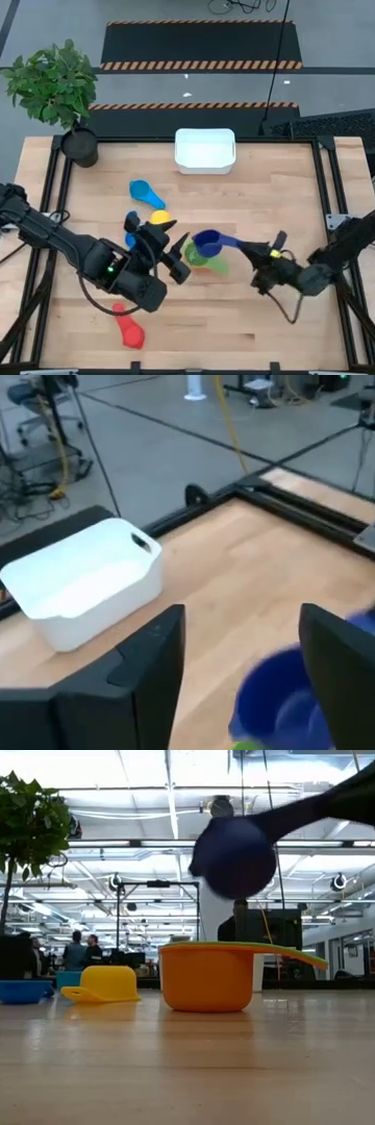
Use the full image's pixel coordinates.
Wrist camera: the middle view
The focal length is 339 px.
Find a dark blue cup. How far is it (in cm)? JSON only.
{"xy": [279, 698], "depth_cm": 26.1}
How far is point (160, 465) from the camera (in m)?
2.89
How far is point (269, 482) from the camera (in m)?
0.76
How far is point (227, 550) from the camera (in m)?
0.61
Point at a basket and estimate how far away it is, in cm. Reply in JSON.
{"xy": [86, 583], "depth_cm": 53.5}
